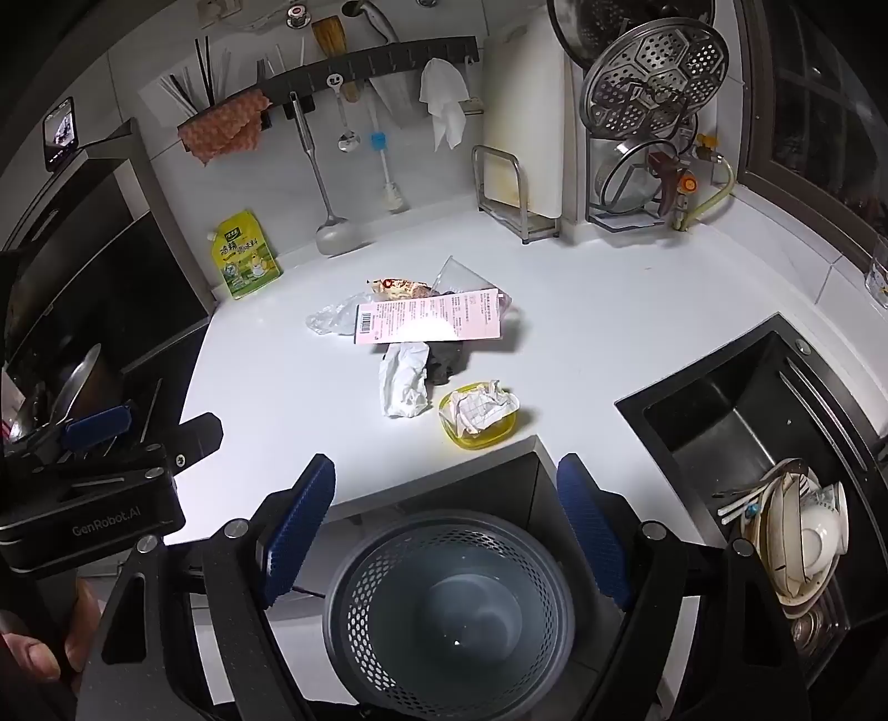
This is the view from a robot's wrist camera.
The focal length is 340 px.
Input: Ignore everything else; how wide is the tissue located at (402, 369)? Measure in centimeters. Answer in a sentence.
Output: The true width of the tissue located at (402, 369) is 5.0 cm.
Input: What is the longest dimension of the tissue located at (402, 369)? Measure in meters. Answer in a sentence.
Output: At its longest, the tissue located at (402, 369) measures roughly 0.085 m.
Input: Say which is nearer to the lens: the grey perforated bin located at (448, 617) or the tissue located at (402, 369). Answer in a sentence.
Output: Depth-wise, of the grey perforated bin located at (448, 617) and the tissue located at (402, 369), the nearer is the tissue.
